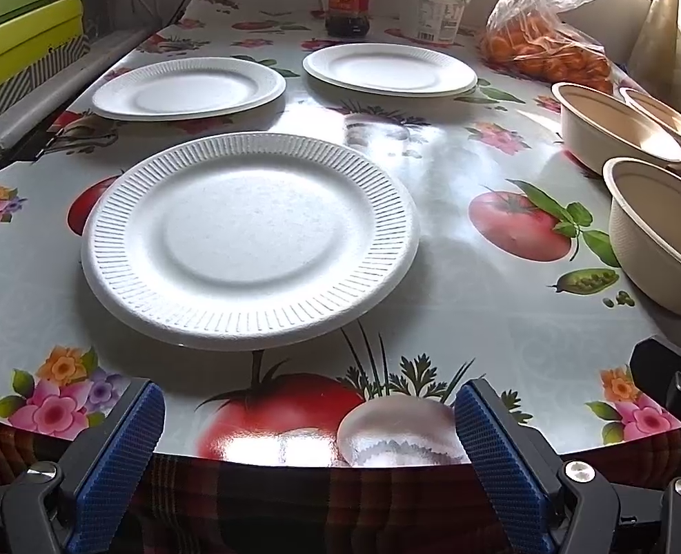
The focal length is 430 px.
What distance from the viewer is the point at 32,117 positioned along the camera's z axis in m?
0.354

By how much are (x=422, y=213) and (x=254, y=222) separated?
96mm

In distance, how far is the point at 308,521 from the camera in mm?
128

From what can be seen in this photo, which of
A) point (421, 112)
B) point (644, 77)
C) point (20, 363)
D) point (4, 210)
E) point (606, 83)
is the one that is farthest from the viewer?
point (644, 77)

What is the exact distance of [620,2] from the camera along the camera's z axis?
60.2 cm

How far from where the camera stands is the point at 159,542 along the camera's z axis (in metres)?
0.125

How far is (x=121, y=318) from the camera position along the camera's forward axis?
159mm

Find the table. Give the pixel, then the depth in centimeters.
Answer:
(446, 331), 18.1 centimeters

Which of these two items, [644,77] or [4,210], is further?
[644,77]

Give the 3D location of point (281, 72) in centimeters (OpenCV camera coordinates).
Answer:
(-5.9, -21.6, 40.7)

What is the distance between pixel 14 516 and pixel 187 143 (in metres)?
0.253

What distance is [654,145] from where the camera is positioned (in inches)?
11.81

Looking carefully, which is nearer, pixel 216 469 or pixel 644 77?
pixel 216 469

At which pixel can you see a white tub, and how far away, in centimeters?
(431,10), 52.3 centimeters

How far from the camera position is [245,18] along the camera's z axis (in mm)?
632

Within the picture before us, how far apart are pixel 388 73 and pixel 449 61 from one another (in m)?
0.083

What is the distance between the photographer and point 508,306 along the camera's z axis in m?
0.194

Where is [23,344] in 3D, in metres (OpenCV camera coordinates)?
(-0.144, 0.032, 0.152)

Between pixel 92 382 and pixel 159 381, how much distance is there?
0.030 m
